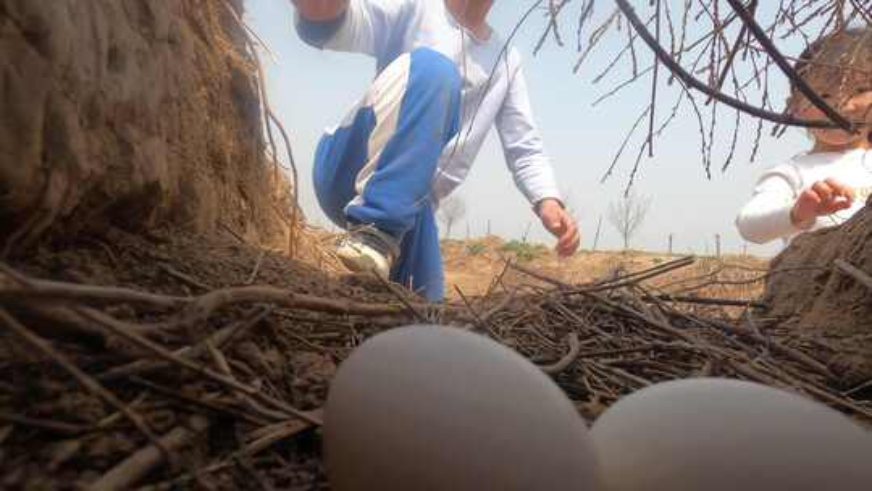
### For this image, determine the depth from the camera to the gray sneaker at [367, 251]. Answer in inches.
60.5in from the camera.

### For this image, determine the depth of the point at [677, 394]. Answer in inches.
25.5in from the camera.

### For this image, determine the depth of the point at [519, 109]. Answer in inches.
80.5in from the camera.

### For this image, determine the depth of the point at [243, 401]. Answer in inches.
25.4in from the camera.

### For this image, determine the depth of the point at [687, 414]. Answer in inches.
24.9in from the camera.

